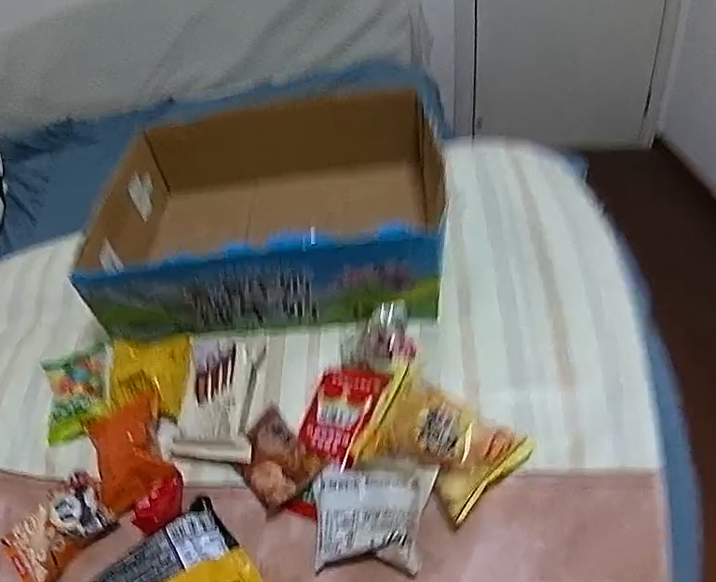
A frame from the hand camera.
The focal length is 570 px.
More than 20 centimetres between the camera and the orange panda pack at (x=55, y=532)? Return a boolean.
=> True
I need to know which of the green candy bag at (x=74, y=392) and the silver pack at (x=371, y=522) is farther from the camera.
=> It would be the green candy bag.
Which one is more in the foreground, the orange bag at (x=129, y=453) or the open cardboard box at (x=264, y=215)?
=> The closer one is the orange bag.
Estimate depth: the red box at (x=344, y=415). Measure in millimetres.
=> The red box at (x=344, y=415) sits about 451 millimetres away.
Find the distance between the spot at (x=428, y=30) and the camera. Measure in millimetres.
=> 1857 millimetres, roughly.
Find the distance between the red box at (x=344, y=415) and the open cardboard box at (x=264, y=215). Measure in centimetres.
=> roughly 29.3 centimetres
